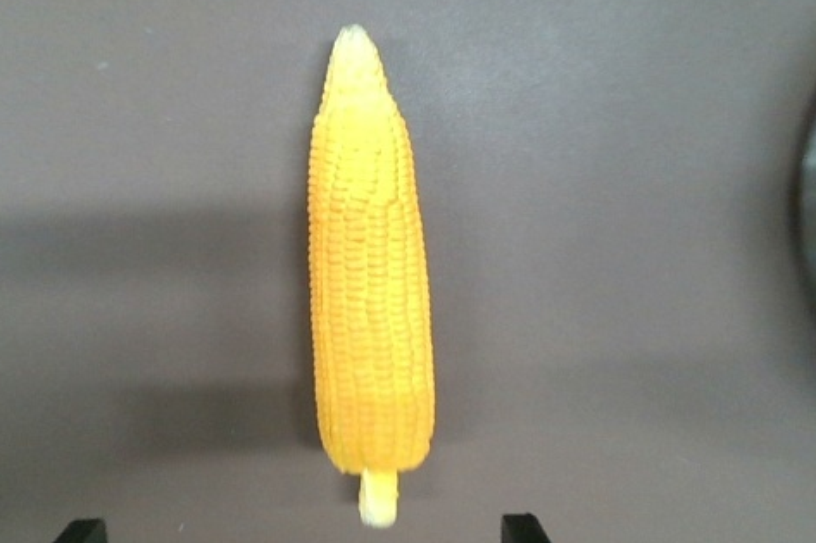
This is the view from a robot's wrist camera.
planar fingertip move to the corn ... right: 0.019 m, then up: 0.043 m
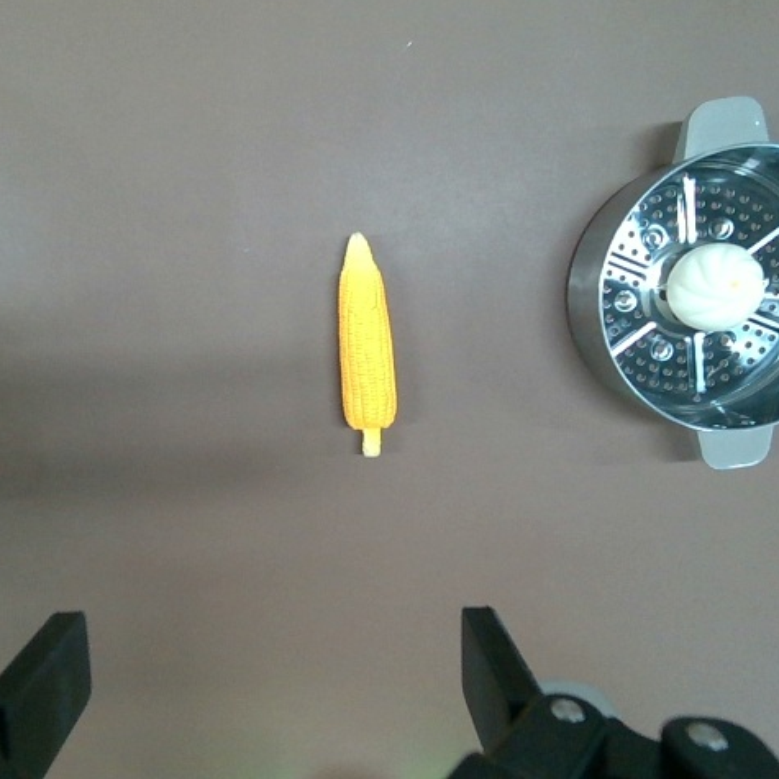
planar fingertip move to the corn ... right: 0.057 m, then up: 0.049 m
